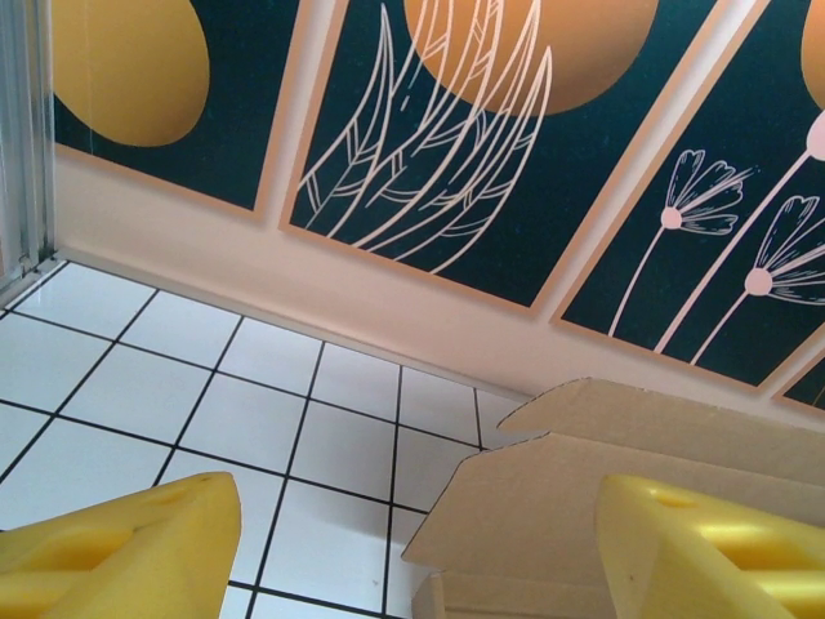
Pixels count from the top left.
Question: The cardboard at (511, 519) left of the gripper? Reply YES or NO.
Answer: NO

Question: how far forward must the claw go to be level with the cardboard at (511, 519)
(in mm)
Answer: Counting only the direction the gripper points, the cardboard at (511, 519) is ahead of the jaw tips by 181 millimetres.

